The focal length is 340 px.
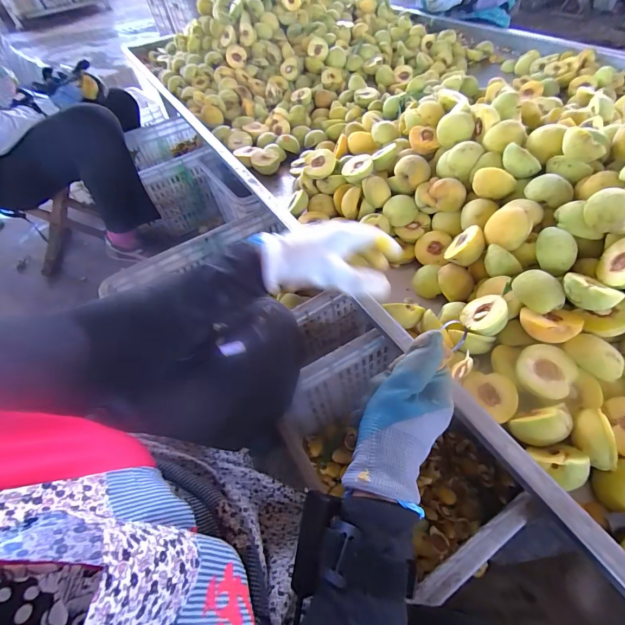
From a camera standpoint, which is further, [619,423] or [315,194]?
[315,194]

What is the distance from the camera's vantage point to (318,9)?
115.7cm

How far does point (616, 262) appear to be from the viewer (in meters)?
0.369

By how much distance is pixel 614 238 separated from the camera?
1.245 feet

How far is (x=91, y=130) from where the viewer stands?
0.960 metres

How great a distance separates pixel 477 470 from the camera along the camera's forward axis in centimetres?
70.1

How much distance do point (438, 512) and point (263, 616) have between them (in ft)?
1.477

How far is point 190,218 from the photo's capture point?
4.368 feet

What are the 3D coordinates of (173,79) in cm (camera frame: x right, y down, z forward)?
(-41.5, -71.2, 105.8)

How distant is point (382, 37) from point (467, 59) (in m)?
0.297

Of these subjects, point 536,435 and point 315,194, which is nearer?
point 536,435

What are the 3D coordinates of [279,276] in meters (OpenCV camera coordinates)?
(-0.031, -0.038, 0.352)

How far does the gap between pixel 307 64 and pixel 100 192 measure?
72.5cm

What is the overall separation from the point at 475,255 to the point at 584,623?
635 mm

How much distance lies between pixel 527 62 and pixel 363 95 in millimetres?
555

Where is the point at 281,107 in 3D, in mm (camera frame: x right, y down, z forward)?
(-78, -562, 926)

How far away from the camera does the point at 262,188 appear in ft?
2.220

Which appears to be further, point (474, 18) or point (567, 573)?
point (474, 18)

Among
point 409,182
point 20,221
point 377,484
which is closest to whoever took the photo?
point 377,484

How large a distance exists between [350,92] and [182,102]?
1.659 ft

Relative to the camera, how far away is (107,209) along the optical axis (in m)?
1.078

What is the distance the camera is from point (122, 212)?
43.34 inches

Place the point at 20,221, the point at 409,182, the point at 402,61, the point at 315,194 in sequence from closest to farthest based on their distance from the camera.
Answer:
the point at 409,182 < the point at 315,194 < the point at 402,61 < the point at 20,221
